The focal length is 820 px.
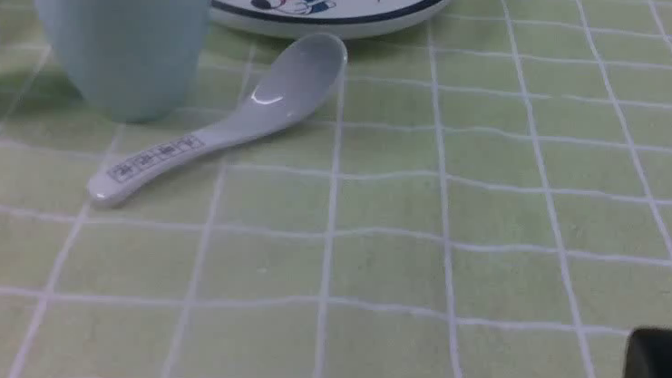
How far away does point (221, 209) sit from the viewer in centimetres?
34.2

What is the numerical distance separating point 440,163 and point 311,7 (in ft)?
0.472

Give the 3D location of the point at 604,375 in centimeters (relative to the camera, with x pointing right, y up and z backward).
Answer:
(9.5, -6.6, -28.6)

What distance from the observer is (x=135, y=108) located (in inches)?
14.73

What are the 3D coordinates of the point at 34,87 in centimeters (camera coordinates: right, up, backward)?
(-13.9, 4.7, -39.8)

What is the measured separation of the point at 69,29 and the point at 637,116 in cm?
27.5

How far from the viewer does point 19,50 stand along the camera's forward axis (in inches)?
16.60

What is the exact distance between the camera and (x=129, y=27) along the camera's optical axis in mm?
337

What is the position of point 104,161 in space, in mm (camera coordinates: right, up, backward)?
(-97, 12, -361)

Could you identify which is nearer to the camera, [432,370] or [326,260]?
[432,370]

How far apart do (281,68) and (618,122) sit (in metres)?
0.173

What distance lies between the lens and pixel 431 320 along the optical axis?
30.2cm

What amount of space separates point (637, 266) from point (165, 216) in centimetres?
19.3

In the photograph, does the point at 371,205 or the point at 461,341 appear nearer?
the point at 461,341

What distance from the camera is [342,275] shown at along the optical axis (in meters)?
0.317

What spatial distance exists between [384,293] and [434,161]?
88 mm

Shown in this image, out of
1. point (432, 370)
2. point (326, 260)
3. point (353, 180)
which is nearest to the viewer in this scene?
point (432, 370)

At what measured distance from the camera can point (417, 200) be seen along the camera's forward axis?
354mm

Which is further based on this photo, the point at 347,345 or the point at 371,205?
the point at 371,205

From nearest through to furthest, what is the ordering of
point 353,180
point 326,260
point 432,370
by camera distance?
point 432,370 → point 326,260 → point 353,180

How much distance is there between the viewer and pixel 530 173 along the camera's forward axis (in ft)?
1.227

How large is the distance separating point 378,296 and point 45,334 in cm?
11.5

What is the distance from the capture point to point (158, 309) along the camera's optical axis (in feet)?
0.982
